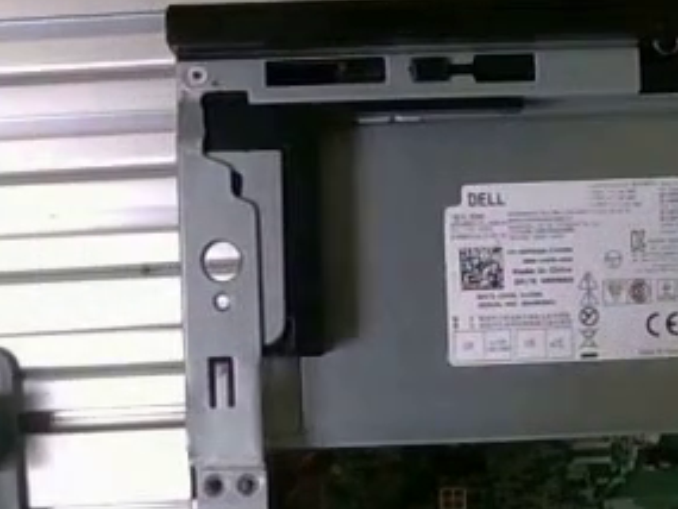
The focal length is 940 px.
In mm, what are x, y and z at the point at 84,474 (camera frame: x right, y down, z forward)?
(-103, 89, 373)

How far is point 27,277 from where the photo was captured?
37.5cm

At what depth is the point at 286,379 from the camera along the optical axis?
22.0 cm

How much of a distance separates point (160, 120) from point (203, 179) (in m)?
0.178

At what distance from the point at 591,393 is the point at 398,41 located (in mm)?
94

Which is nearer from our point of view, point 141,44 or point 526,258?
point 526,258

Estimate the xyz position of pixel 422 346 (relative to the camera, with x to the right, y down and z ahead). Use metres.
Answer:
(0.020, 0.022, 0.222)

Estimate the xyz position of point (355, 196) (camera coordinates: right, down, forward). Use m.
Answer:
(0.004, -0.014, 0.223)

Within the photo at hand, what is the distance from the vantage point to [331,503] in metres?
0.359

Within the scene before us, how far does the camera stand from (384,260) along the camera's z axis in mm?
223

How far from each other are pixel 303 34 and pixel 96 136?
0.609 feet

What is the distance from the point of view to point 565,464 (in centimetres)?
36.4

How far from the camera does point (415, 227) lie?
8.80 inches

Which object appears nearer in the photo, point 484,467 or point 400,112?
point 400,112

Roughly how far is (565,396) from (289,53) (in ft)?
0.336

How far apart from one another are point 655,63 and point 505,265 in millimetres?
57

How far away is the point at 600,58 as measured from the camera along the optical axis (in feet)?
0.708

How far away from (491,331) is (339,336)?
0.036m

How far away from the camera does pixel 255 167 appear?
0.210 metres

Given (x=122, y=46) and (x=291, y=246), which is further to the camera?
(x=122, y=46)

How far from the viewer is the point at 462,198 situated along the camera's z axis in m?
0.224
